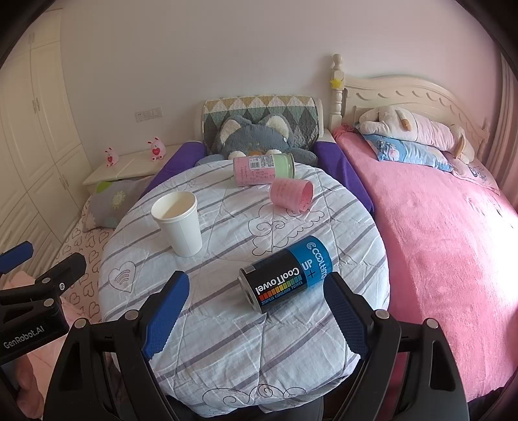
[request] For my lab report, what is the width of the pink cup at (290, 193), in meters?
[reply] approximately 0.06 m
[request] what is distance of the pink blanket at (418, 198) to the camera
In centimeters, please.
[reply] approximately 62 cm
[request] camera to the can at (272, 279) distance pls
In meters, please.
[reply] approximately 0.22 m
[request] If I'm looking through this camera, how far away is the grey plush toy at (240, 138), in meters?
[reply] approximately 0.96 m
